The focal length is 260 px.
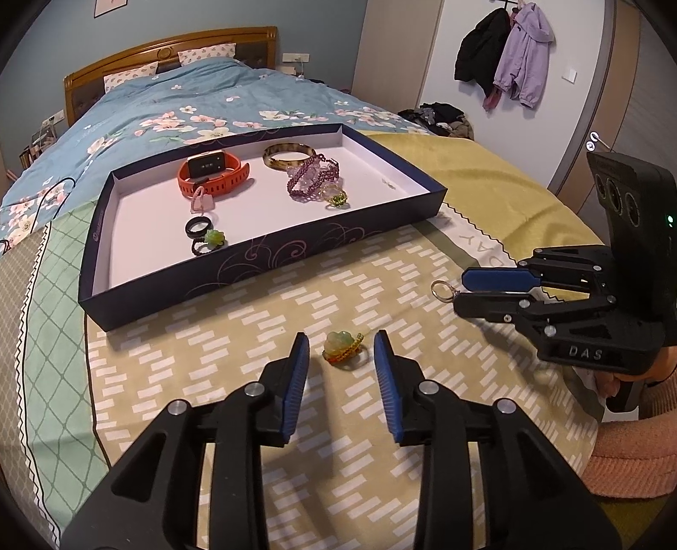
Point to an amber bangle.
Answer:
(289, 156)

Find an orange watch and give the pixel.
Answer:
(214, 174)

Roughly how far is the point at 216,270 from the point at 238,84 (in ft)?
5.43

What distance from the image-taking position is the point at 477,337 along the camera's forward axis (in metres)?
0.16

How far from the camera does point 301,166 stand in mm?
239

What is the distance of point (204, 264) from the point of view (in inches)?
5.24

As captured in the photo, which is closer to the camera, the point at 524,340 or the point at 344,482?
the point at 344,482

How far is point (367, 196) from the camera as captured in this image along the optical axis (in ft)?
0.81

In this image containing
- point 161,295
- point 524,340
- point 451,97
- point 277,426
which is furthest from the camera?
point 451,97

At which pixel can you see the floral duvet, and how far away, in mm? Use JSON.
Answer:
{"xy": [175, 104], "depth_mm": 667}

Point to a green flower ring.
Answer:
[342,348]

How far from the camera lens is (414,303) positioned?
16.9 centimetres

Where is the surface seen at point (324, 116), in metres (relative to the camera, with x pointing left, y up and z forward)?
(0.047, 0.514, 0.739)

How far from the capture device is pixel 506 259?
21.6cm

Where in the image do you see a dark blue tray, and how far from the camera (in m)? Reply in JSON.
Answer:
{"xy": [252, 253], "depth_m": 0.149}

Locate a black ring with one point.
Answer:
(196, 226)

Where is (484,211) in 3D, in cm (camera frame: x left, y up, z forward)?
(-17.5, 7.6, 27.4)

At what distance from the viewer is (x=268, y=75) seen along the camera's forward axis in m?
1.28

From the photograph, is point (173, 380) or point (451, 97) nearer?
point (173, 380)

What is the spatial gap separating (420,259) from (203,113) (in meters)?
0.83

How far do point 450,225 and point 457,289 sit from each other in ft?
0.28

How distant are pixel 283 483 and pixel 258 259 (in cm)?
12.5

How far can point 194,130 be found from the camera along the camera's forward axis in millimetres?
467
